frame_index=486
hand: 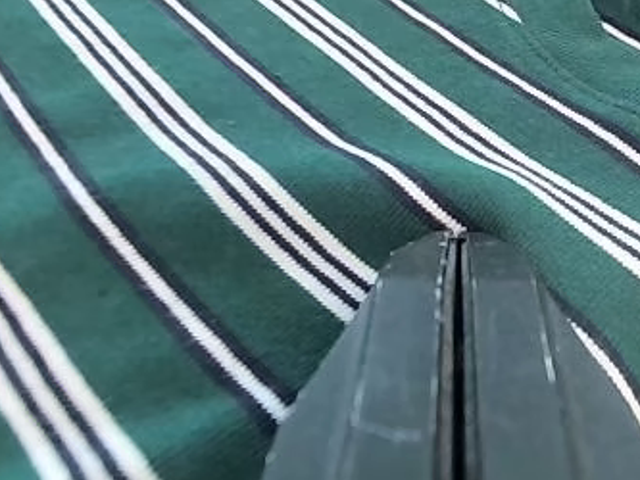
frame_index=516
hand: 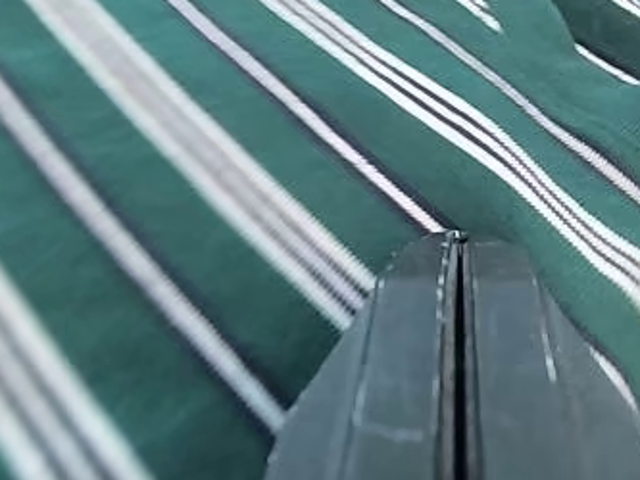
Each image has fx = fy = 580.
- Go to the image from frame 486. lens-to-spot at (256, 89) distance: 0.132 m
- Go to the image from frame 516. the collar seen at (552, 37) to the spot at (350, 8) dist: 0.051 m
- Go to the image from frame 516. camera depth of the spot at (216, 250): 0.103 m
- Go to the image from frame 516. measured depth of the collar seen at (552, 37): 0.140 m
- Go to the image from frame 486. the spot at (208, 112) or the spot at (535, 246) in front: The spot at (535, 246)
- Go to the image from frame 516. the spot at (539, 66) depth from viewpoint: 0.134 m
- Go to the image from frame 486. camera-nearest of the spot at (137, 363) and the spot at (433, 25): The spot at (137, 363)
